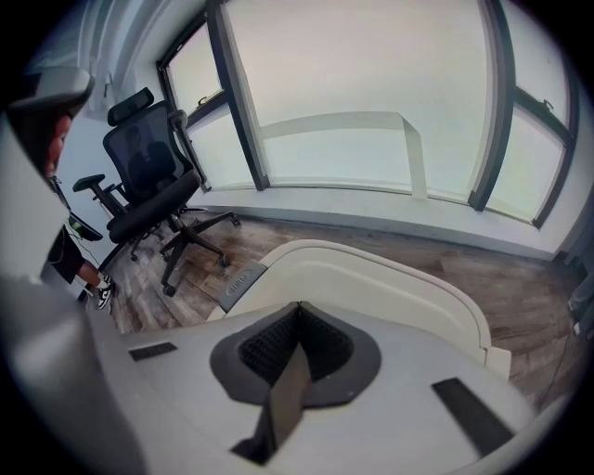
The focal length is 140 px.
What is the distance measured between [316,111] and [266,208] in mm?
708

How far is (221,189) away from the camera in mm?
1457

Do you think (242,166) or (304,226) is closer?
(304,226)

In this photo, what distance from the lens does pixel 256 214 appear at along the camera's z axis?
1.019 metres

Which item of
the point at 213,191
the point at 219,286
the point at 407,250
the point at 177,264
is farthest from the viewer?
the point at 213,191

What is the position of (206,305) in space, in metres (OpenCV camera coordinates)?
(-0.455, 0.357, 0.579)

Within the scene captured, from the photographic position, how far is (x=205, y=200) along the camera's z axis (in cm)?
133.9

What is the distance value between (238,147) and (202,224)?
0.714 metres

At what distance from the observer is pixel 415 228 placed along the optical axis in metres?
0.606

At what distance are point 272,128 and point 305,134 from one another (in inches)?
10.19

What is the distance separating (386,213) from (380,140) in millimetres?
452

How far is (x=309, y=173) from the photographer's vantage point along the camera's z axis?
101.3 cm

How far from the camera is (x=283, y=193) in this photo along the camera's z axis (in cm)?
104.7

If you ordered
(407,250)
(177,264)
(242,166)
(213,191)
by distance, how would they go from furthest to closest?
(213,191)
(242,166)
(177,264)
(407,250)

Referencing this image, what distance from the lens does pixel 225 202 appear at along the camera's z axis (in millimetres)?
1169

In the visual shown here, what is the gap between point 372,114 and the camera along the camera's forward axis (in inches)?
23.47

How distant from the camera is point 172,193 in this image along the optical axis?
0.451m

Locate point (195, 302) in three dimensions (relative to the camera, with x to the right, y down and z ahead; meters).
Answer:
(-0.537, 0.362, 0.594)

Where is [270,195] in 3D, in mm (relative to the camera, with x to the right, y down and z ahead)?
(-217, -307, 1075)

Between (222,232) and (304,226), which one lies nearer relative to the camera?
(304,226)

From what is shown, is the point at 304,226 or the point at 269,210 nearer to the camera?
the point at 304,226

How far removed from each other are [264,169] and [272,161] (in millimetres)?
101

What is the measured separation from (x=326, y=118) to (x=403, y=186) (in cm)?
66.5
